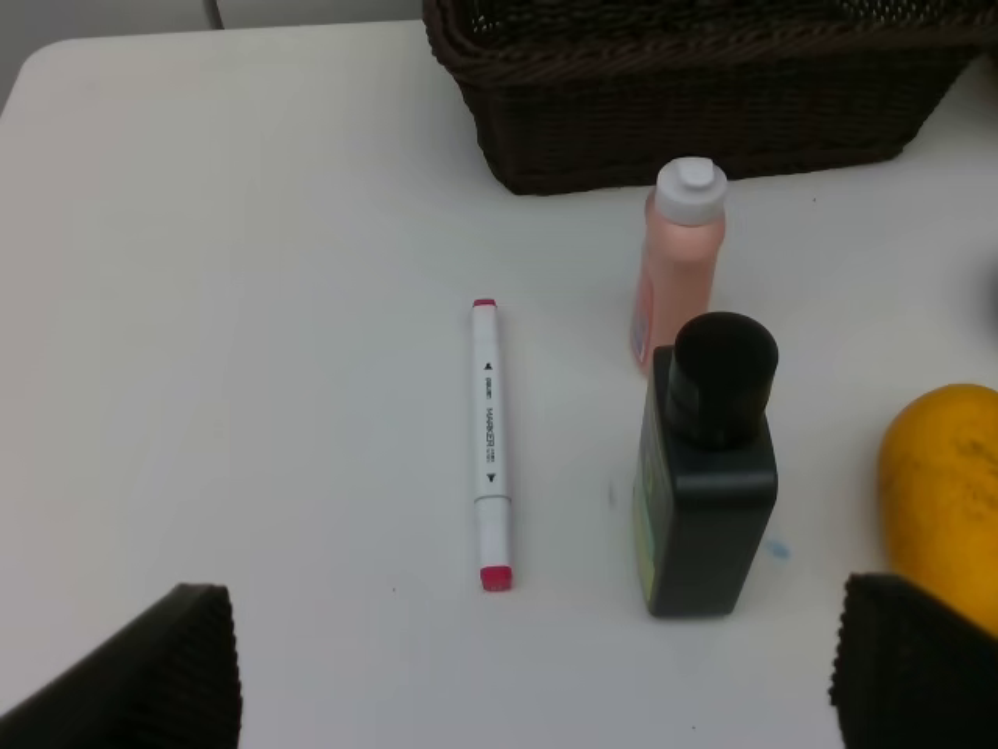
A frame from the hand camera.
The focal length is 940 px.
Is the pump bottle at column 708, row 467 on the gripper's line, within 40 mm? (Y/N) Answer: N
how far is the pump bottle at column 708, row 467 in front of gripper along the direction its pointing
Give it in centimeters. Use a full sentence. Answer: The axial distance from the jaws to the pump bottle at column 708, row 467 is 16.4 cm.
